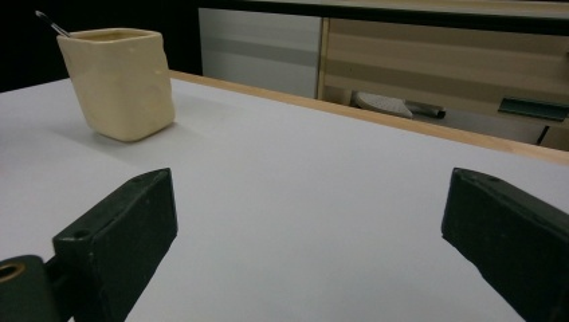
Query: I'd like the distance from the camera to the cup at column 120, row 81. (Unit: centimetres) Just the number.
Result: 29.0
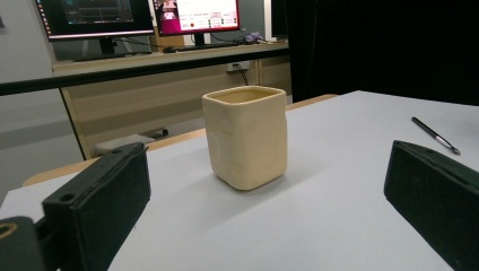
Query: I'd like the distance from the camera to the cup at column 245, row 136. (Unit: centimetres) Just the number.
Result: 25.7
